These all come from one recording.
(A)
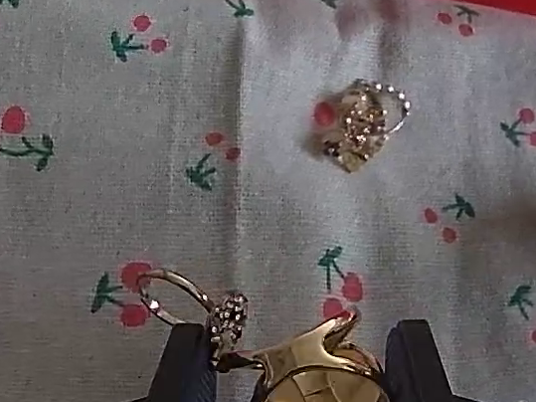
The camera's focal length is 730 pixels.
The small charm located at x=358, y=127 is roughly 0.014 m across.
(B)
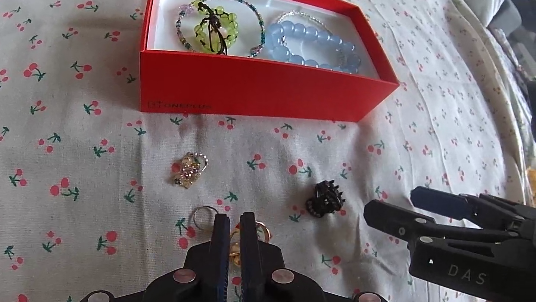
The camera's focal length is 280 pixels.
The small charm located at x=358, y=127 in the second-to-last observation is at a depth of 0.167 m.
